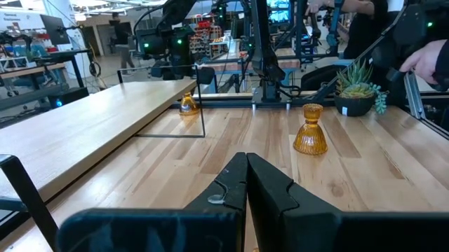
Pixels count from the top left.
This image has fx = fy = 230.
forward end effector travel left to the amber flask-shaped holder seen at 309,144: 32.5 cm.
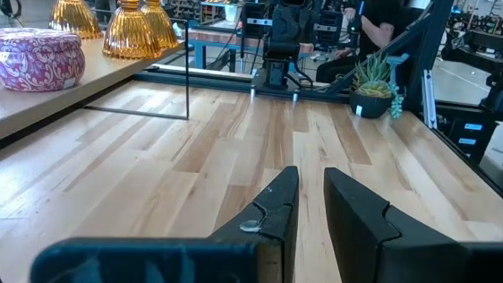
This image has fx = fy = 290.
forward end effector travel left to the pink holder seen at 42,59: 11.8 cm.
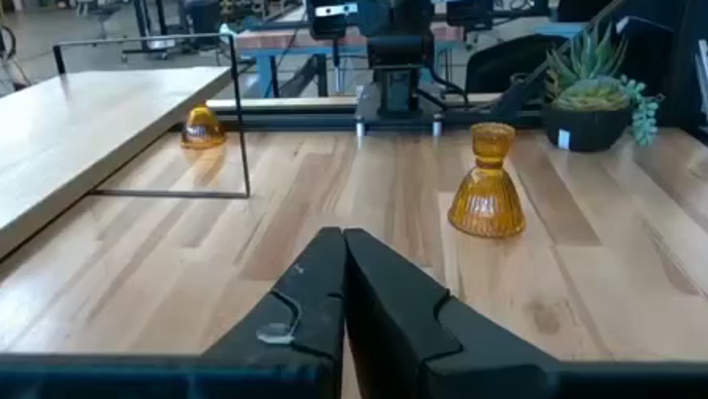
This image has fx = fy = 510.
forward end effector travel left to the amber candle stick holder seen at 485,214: 32.4 cm.
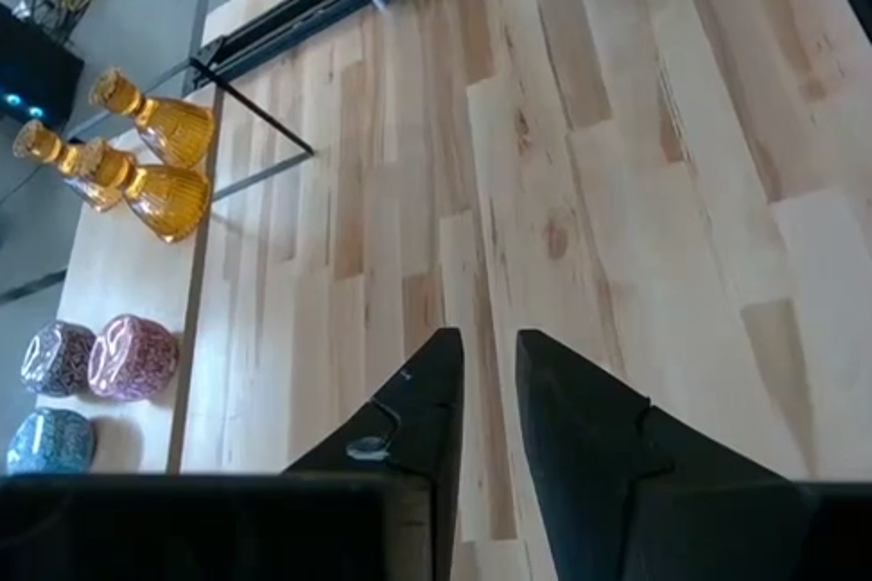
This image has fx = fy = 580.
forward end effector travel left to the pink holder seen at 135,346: 27.3 cm.
